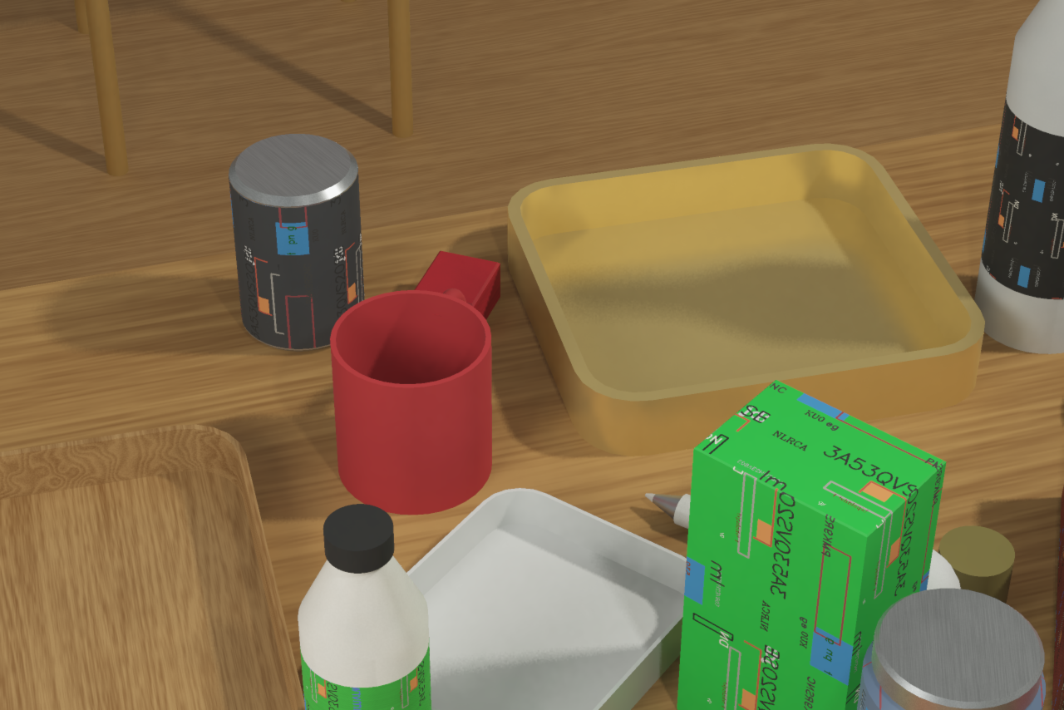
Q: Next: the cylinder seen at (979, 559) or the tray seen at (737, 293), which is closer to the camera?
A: The cylinder
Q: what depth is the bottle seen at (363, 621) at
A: ~0.97 meters
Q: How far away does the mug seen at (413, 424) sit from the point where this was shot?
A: ~1.19 meters
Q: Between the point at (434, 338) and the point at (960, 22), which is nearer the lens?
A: The point at (434, 338)
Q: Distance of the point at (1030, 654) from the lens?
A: ~0.94 meters
